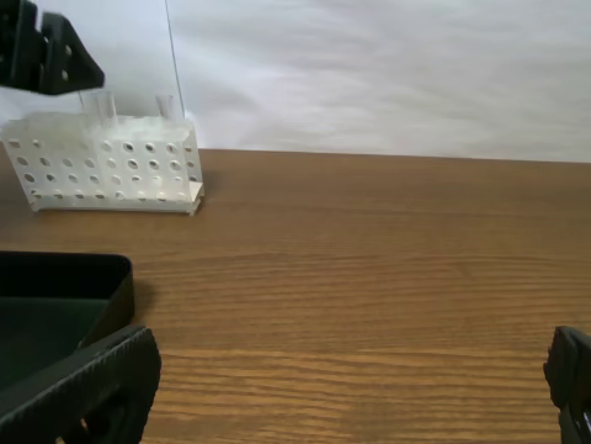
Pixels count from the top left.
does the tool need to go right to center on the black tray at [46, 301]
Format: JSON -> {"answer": false}
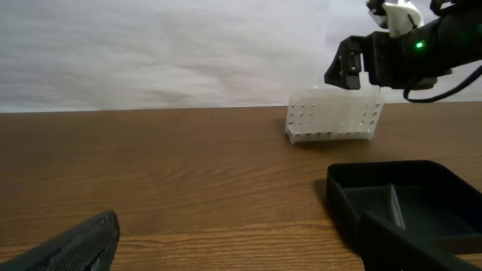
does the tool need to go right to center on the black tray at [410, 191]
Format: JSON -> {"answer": true}
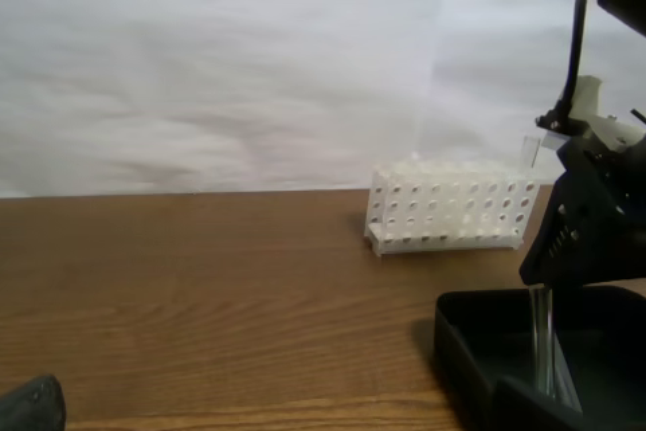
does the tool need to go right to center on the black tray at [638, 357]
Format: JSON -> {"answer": true}
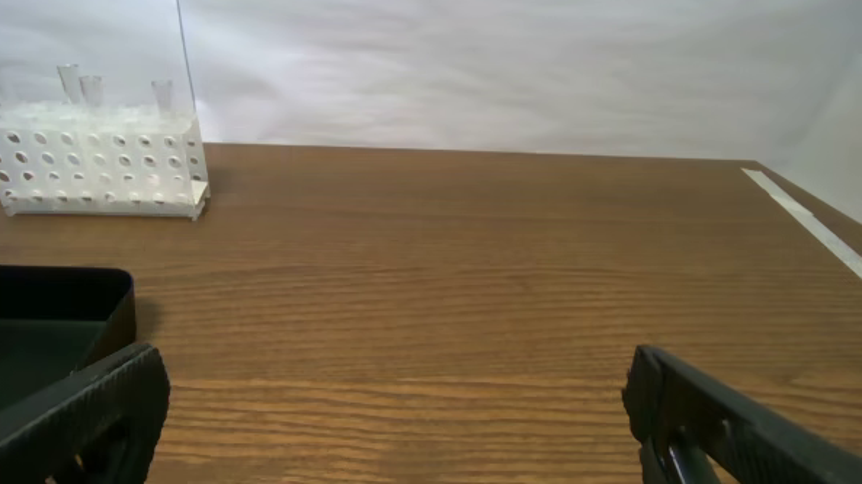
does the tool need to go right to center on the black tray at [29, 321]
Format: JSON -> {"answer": false}
